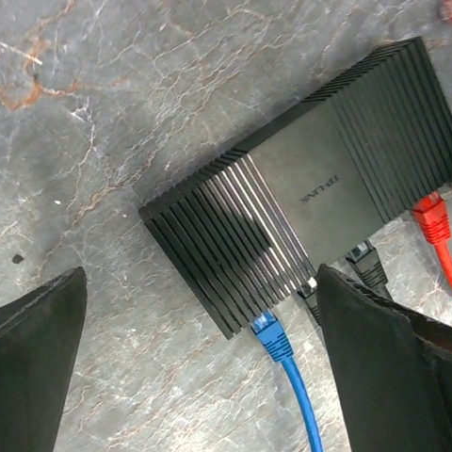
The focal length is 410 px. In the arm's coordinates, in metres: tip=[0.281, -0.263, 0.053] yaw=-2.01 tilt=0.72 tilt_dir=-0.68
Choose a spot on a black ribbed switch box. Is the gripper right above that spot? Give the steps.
Black ribbed switch box: at (334, 169)
Spot straight below the gripper: (192, 264)
Offset right in the image ≈ 0.062 m
Offset up in the image ≈ 0.037 m
Image right, in the arm's axes = (cos(yaw), sin(yaw)) = (cos(-2.01), sin(-2.01)) = (-0.425, -0.905)
Image up, in the arm's axes = (-sin(yaw), cos(yaw)) = (0.905, -0.425)
Move = offset right * image right + offset up * image up = 0.062 * (-0.425, -0.905) + 0.037 * (0.905, -0.425) = (0.007, -0.072) m
Goal = tip + move = (0.281, -0.263) + (0.007, -0.072) = (0.288, -0.335) m
Distance to move = sqrt(0.007^2 + (-0.072)^2) = 0.072 m
Lined up (within 0.02 m)? 0.072 >= 0.02, so no
